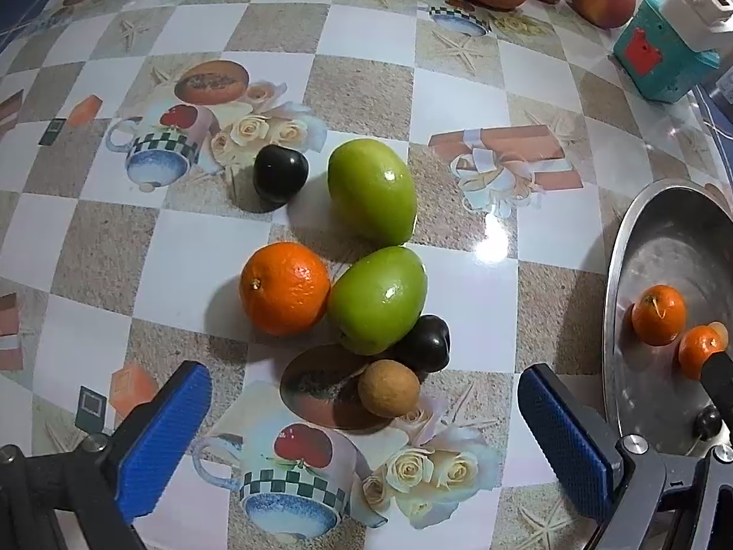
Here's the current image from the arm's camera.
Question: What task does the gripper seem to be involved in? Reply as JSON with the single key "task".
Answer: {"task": "picking up fruit from the table and placing it in the metal bowl"}

Question: is the small brown longan located at <389, 387> over 7 cm wide
Answer: No.

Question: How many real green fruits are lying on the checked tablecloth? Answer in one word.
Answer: Two

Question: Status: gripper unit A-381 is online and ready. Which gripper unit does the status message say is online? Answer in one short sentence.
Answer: The gripper unit that is online is A-381.

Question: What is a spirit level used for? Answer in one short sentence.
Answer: A spirit level is used to check whether a surface is perfectly horizontal or vertical.

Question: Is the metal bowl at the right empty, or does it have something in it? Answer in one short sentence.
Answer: The metal bowl has some fruit in it.

